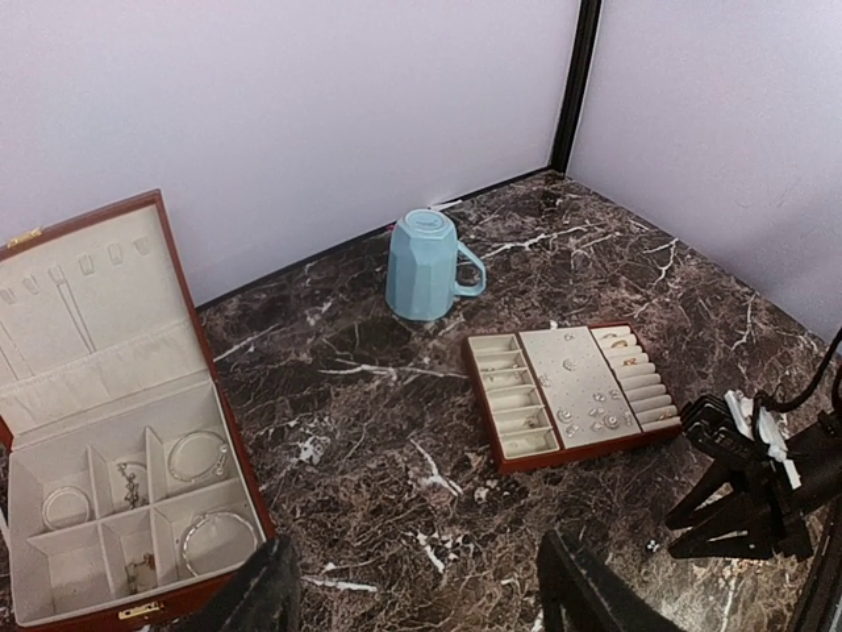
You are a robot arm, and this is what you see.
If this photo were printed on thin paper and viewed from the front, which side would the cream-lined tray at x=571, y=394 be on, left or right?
Right

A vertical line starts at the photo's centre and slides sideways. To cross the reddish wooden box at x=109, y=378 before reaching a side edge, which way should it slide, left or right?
Left

